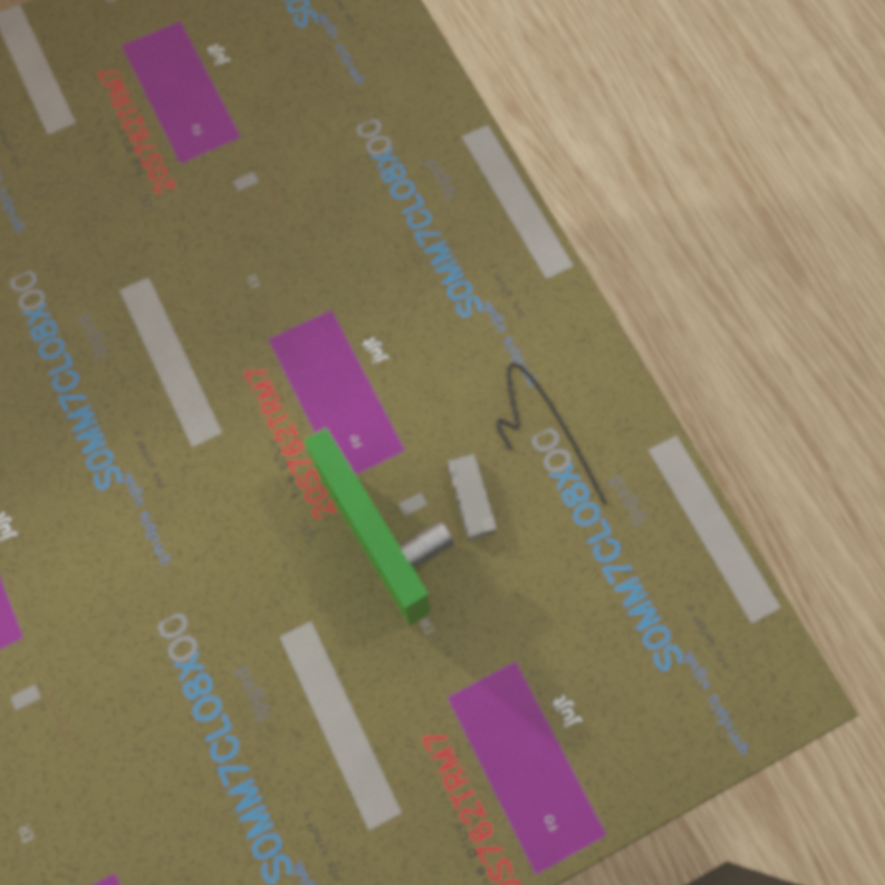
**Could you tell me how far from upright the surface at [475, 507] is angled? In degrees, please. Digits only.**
89

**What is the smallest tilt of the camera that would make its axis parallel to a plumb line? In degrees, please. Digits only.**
17

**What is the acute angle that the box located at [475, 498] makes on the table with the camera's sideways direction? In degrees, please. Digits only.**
75

